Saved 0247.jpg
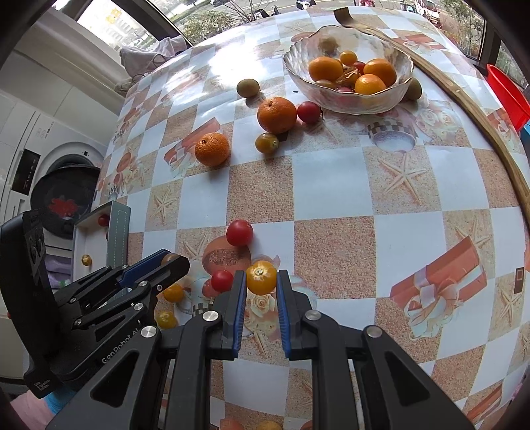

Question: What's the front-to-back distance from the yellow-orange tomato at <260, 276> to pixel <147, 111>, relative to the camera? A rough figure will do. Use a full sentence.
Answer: Relative to the yellow-orange tomato at <260, 276>, pixel <147, 111> is further back by 8 inches.

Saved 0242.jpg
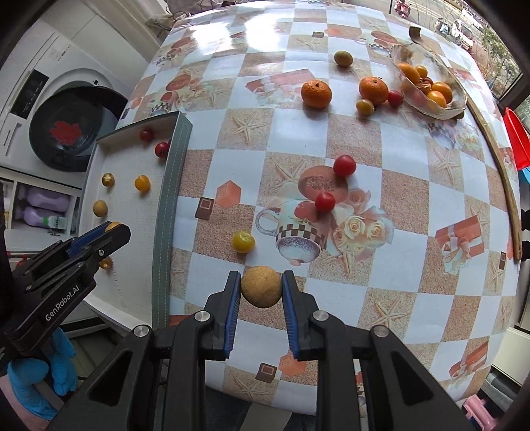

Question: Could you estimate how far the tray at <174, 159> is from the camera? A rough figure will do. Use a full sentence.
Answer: The distance between the camera and the tray at <174, 159> comes out to 9 inches.

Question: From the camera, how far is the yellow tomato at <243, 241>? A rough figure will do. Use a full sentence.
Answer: The photo places the yellow tomato at <243, 241> at a depth of 8 inches.

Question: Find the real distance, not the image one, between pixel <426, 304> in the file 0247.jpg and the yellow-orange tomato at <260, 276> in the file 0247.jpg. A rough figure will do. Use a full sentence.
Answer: Between pixel <426, 304> in the file 0247.jpg and the yellow-orange tomato at <260, 276> in the file 0247.jpg, the distance is 5 inches.

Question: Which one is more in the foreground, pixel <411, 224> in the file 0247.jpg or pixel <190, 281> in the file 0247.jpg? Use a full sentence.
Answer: Out of pixel <411, 224> in the file 0247.jpg and pixel <190, 281> in the file 0247.jpg, closest to the camera is pixel <411, 224> in the file 0247.jpg.

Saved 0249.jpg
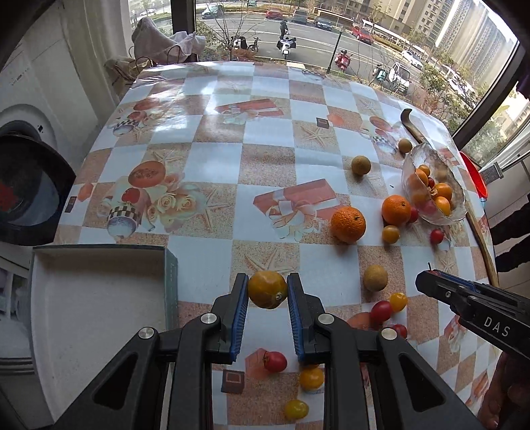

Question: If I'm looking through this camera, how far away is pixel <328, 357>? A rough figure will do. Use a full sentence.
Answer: From the lens, pixel <328, 357> is about 2 inches away.

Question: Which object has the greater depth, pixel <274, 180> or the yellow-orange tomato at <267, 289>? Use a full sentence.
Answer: As for pixel <274, 180> and the yellow-orange tomato at <267, 289>, the farther away is pixel <274, 180>.

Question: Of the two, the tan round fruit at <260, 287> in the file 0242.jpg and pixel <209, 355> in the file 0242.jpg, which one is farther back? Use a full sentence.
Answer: Between the tan round fruit at <260, 287> in the file 0242.jpg and pixel <209, 355> in the file 0242.jpg, the more distant from the lens is the tan round fruit at <260, 287> in the file 0242.jpg.

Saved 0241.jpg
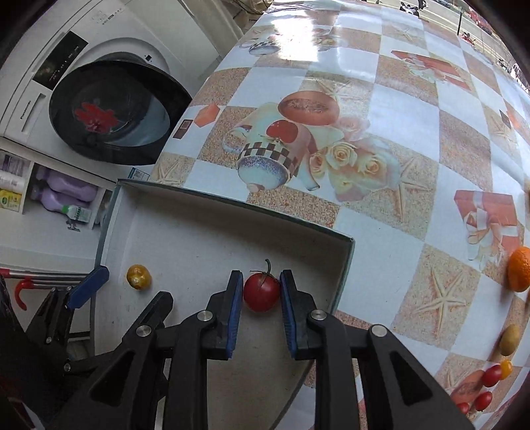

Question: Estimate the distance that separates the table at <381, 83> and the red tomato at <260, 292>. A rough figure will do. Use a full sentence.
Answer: The 3D distance between the table at <381, 83> and the red tomato at <260, 292> comes to 8 inches.

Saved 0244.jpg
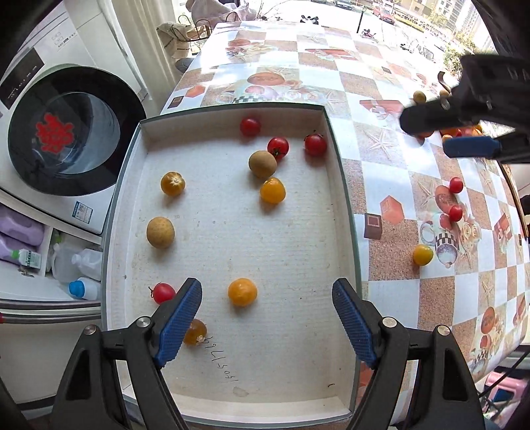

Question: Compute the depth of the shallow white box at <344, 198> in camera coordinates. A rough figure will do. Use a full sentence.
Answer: The camera is separated from the shallow white box at <344, 198> by 6 inches.

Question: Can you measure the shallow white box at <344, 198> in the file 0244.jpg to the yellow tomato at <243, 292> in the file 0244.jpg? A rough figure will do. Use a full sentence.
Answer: The Euclidean distance from the shallow white box at <344, 198> in the file 0244.jpg to the yellow tomato at <243, 292> in the file 0244.jpg measures 4 inches.

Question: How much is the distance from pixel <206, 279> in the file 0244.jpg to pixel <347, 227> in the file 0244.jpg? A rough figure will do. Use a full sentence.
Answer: The vector from pixel <206, 279> in the file 0244.jpg to pixel <347, 227> in the file 0244.jpg has a length of 5 inches.

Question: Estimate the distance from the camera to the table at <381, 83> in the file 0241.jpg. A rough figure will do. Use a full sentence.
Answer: The table at <381, 83> in the file 0241.jpg is at a depth of 5 inches.

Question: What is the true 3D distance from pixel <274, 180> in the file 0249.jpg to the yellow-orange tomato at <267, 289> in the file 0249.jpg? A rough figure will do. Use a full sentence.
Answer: From pixel <274, 180> in the file 0249.jpg to the yellow-orange tomato at <267, 289> in the file 0249.jpg it is 6 inches.

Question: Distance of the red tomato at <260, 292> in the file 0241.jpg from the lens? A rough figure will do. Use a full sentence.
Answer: Looking through the camera, the red tomato at <260, 292> in the file 0241.jpg is about 4 inches away.

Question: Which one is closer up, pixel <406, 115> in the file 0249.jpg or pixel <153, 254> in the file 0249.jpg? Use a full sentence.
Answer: Of pixel <406, 115> in the file 0249.jpg and pixel <153, 254> in the file 0249.jpg, nearest the camera position is pixel <153, 254> in the file 0249.jpg.

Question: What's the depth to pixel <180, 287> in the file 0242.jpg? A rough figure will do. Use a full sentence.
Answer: Looking through the camera, pixel <180, 287> in the file 0242.jpg is about 9 inches away.

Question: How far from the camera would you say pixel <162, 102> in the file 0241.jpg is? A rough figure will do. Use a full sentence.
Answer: The distance between the camera and pixel <162, 102> in the file 0241.jpg comes out to 15 inches.

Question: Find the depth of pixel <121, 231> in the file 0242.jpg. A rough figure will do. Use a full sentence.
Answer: As far as I can tell, pixel <121, 231> in the file 0242.jpg is 6 inches from the camera.

